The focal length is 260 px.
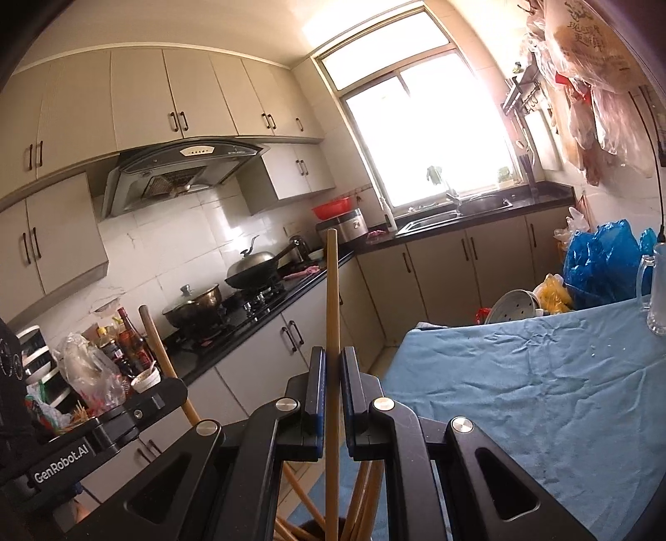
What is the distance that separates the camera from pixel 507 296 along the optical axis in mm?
721

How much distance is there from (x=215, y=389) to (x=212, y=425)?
34.16 inches

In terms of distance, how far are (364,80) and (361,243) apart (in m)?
1.450

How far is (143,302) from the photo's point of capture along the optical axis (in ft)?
3.461

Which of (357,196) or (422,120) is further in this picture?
(357,196)

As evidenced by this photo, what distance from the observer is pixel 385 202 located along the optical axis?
187.2 cm

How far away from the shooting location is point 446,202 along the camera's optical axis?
1.714 meters

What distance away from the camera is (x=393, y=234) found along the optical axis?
1.624m

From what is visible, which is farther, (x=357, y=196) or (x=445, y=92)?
(x=357, y=196)

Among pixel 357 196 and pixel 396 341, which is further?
pixel 357 196

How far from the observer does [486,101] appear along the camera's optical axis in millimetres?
1198

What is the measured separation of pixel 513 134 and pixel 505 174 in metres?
0.321

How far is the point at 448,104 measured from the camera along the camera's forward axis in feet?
4.550

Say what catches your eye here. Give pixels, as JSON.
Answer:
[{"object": "blue cloth", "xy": [541, 383]}]

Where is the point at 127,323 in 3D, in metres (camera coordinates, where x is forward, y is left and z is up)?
(0.727, 0.748, -0.135)

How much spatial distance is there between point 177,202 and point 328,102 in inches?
58.15

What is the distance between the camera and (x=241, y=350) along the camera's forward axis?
90.5 centimetres

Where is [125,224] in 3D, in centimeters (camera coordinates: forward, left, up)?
(99.6, 106.1, 33.1)
